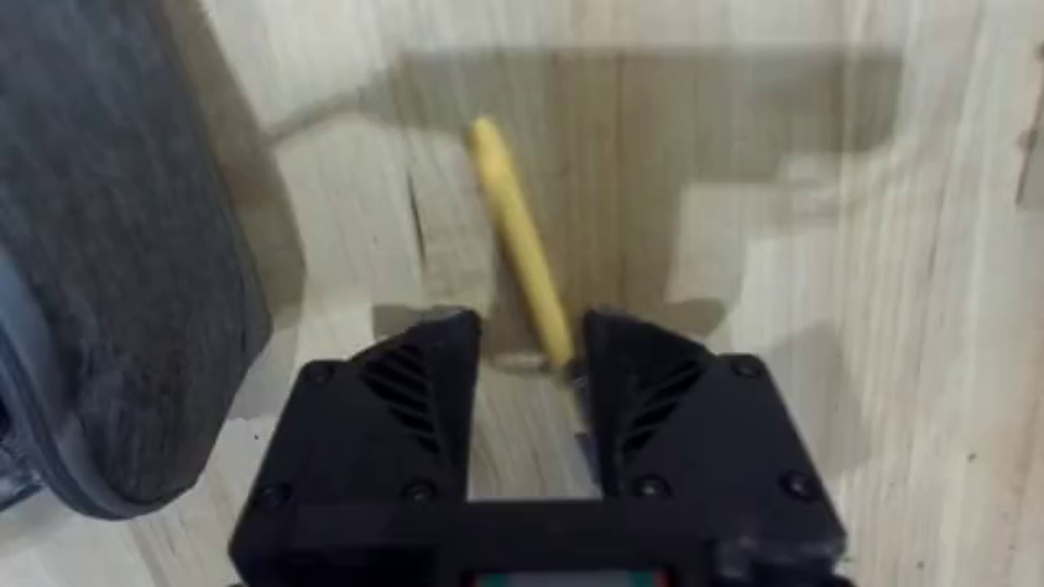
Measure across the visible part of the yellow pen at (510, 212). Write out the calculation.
Actual span ≈ 8.9 cm
Edge pixels: (477, 118), (565, 367)
Apparent span = √((565 - 477)² + (367 - 118)²) = 264 px
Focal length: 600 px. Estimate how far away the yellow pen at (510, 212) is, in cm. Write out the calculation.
Distance from the camera = focal length · actual span / apparent span = 600 · 8.9 / 264 = 20.2 cm
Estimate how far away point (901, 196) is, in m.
0.194
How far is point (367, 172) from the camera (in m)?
0.188
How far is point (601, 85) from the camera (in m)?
0.180
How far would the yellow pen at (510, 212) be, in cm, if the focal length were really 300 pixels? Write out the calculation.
Distance from the camera = focal length · actual span / apparent span = 300 · 8.9 / 264 = 10.1 cm
